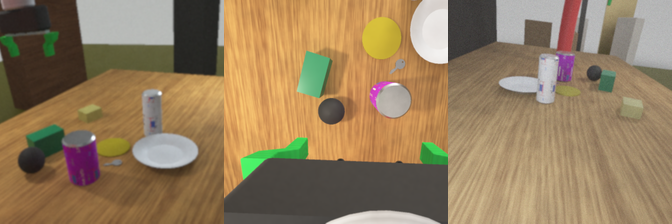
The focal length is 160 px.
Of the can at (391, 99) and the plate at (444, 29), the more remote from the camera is the plate.
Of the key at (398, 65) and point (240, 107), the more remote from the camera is point (240, 107).
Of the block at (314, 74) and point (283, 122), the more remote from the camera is point (283, 122).
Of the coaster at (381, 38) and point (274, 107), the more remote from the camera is point (274, 107).
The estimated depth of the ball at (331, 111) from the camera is 14.5 in.
